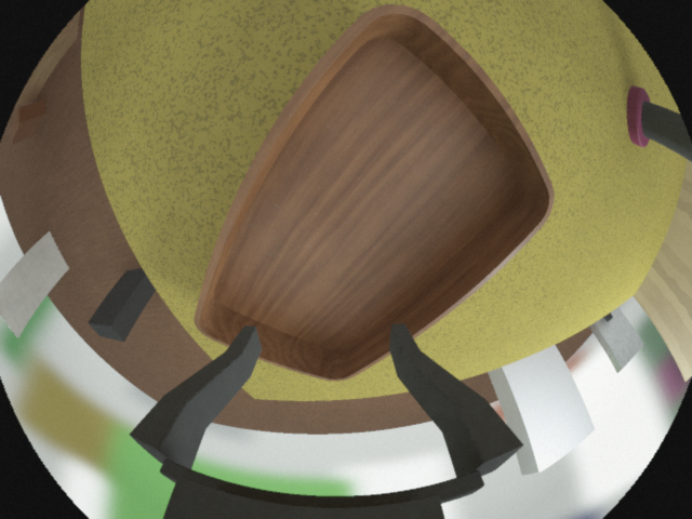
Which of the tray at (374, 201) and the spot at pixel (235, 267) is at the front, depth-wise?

the tray at (374, 201)

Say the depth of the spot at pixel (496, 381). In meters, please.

1.402 meters

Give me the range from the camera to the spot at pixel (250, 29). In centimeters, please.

8.1 centimeters

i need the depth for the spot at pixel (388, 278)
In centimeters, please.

20.1 centimeters

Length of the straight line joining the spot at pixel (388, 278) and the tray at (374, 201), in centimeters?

7.5 centimeters

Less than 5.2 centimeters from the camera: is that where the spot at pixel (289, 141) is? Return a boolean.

false

